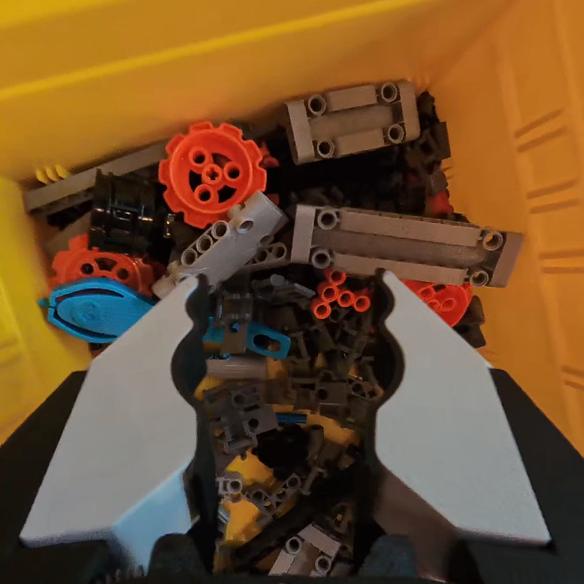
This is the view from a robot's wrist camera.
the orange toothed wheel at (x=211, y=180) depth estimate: 6.4 in
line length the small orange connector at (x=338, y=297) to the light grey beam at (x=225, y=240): 2.1 in
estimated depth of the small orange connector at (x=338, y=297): 7.0 in
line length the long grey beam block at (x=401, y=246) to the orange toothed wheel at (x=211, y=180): 3.0 in
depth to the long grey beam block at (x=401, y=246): 6.3 in
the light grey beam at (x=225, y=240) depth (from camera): 6.1 in
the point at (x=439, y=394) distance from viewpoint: 3.3 in
